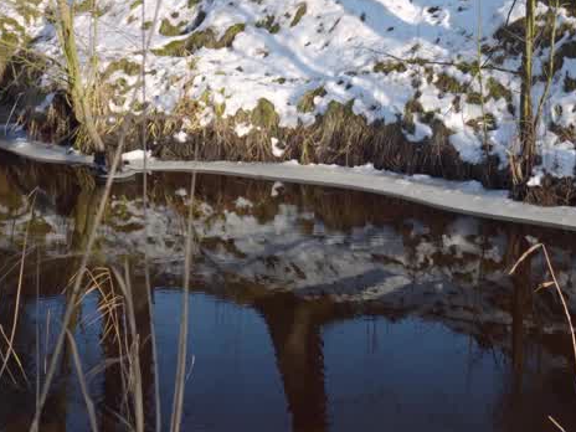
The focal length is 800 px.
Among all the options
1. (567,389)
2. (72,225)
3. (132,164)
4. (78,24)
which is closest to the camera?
(567,389)

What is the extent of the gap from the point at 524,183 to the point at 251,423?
4420mm

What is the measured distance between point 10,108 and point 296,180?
4.69 meters

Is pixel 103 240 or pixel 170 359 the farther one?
pixel 103 240

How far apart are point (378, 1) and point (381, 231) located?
13.8 feet

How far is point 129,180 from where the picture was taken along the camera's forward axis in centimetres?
933

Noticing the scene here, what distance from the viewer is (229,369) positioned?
5.21m

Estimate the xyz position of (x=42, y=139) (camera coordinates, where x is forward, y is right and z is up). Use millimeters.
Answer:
(10436, -3063, 998)

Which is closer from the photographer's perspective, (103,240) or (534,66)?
(103,240)

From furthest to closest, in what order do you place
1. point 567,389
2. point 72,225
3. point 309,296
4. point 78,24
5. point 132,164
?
point 78,24
point 132,164
point 72,225
point 309,296
point 567,389

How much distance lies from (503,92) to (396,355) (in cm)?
420

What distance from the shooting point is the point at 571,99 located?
8119 millimetres

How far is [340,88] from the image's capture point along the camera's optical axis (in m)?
9.32

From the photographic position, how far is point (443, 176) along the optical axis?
28.3 feet

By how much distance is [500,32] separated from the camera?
30.6 feet

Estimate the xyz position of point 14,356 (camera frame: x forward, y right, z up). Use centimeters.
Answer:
(465, -147, -74)

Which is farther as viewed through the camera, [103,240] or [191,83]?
[191,83]

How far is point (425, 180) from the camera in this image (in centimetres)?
857

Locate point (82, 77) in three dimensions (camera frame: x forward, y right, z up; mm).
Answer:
(9283, -2314, 1599)

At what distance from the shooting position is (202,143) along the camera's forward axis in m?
9.41

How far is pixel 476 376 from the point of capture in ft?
16.8

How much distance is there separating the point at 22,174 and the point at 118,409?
530cm

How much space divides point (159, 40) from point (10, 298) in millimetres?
5851
